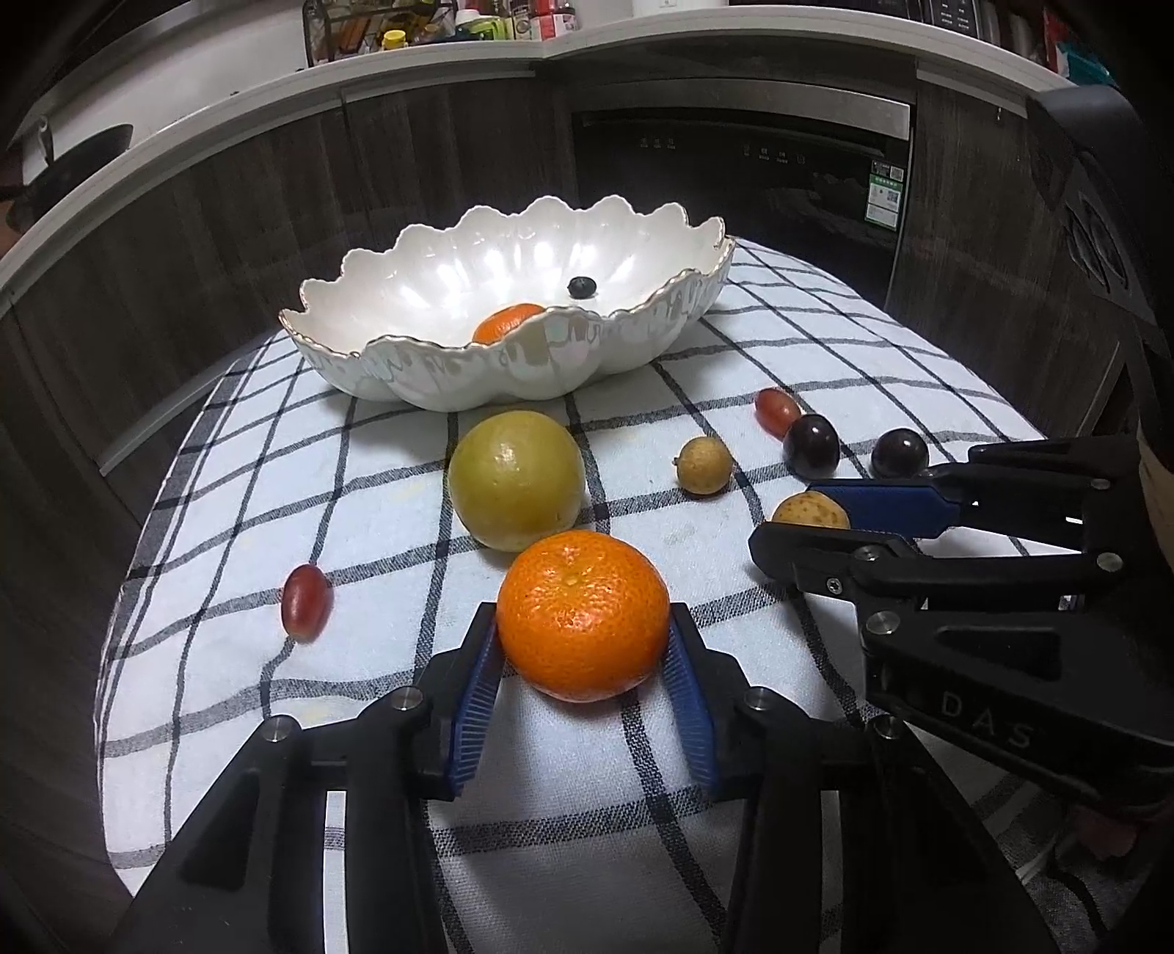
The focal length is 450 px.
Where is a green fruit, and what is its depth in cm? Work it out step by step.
Position in the image: (516, 481)
Endpoints: (454, 509), (578, 448)
Span in the image = sqrt((578 - 454)^2 + (509 - 448)^2) = 138 px
Physical span: about 4.6 cm
Depth = focal length * physical span / span in the image = 450 * 4.6 / 138 = 15.0 cm
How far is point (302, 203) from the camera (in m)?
0.463
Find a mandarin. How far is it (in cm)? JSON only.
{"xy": [584, 615], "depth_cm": 9.8}
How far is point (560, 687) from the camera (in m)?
0.098
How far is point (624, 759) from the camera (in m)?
0.109
